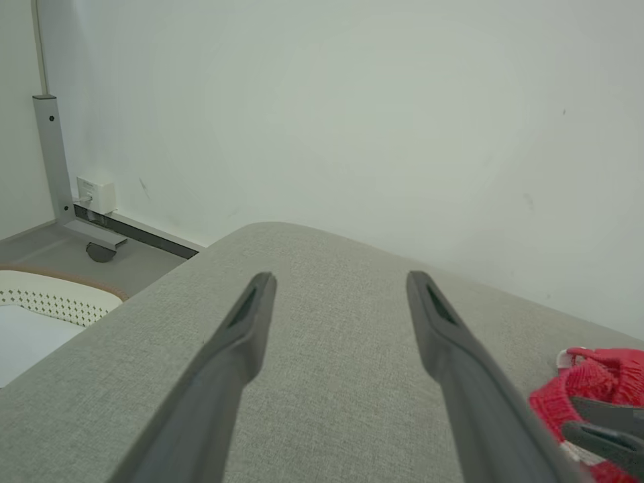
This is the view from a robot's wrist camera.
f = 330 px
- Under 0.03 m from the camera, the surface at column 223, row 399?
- No.
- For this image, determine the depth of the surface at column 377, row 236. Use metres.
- 0.74 m.
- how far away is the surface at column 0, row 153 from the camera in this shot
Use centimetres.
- 66 cm.
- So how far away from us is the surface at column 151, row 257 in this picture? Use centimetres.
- 91 cm.
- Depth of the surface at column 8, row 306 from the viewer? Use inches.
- 23 in.
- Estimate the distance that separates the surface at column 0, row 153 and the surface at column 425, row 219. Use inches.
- 35 in.
